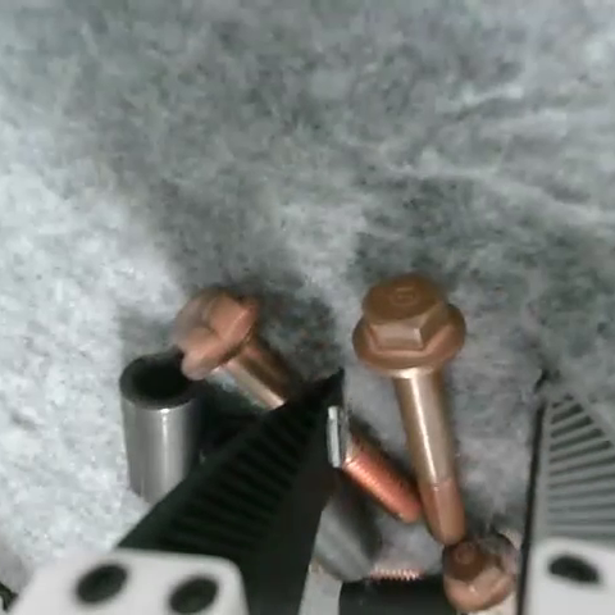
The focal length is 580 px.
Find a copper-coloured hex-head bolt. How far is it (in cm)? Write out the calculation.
Position in the image: (478, 582)
Edge pixels: (443, 586), (504, 564)
Span in the image = √((504 - 443)² + (586 - 564)²) = 65 px
Real span ≈ 1.7 cm
Depth = focal length × real span / span in the image = 580 × 1.7 / 65 = 15.2 cm
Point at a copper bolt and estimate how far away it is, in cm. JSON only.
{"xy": [215, 327], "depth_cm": 11.6}
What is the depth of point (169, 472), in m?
0.138
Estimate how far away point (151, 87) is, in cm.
9.9
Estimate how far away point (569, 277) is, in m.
0.103
